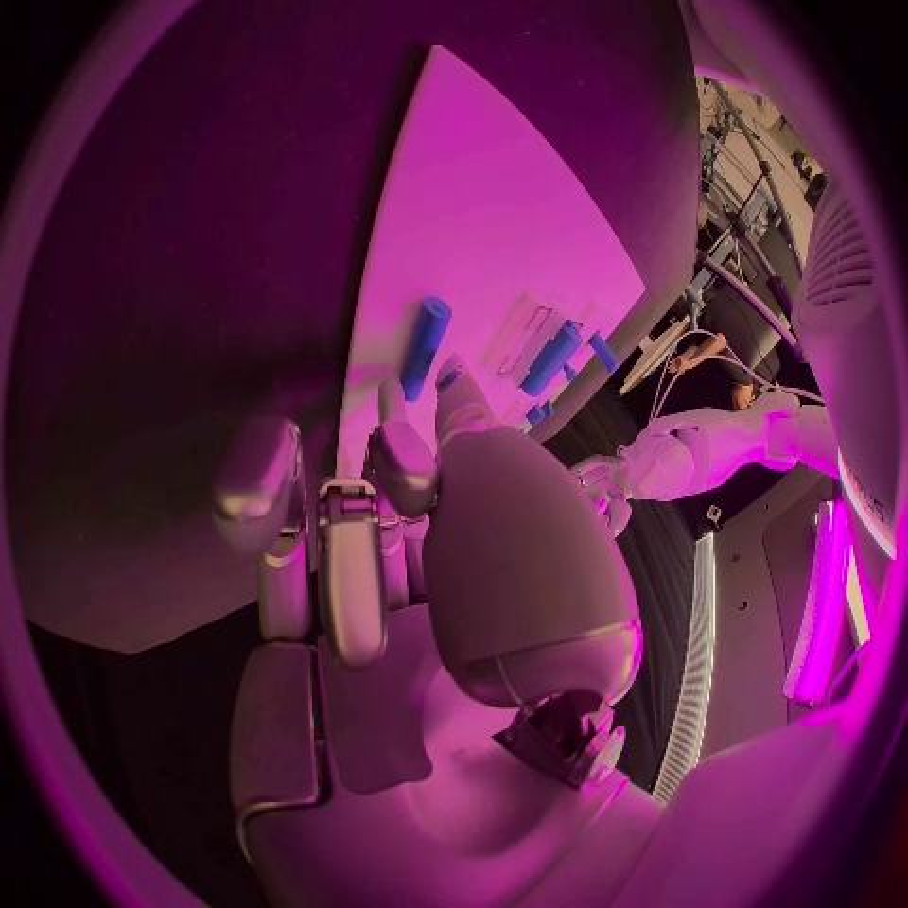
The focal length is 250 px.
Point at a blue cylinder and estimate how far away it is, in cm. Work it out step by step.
Location: (553, 358)
Edges: (526, 392), (576, 328)
Apparent size = √((576 - 526)² + (392 - 328)²) = 81 px
Physical size ≈ 6.1 cm
Depth = focal length · physical size / apparent size = 250 · 6.1 / 81 = 18.8 cm
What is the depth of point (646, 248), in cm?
18.8
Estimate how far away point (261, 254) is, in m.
0.060
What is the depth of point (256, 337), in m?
0.080
